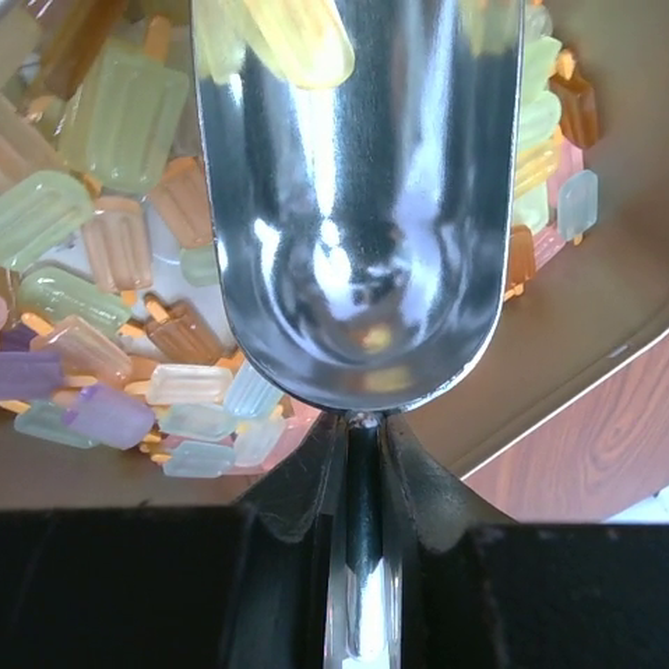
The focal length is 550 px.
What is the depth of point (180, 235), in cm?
14.4
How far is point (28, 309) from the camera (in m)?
0.14
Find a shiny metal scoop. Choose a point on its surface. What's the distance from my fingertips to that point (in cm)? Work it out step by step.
Where the fingertips would meet: pixel (363, 410), depth ≈ 14.9 cm
Shiny metal scoop: pixel (362, 192), depth ≈ 11.1 cm
Forward = object depth - fingertip depth = 11.1 - 14.9 = -3.8 cm
Right of the fingertips ≈ 0.0 cm
Down from the fingertips ≈ -4.9 cm
Straight-line distance = √(forward² + right² + down²) = √((-3.8)² + 0.0² + (-4.9)²) = 6.2 cm
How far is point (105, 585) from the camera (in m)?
0.03
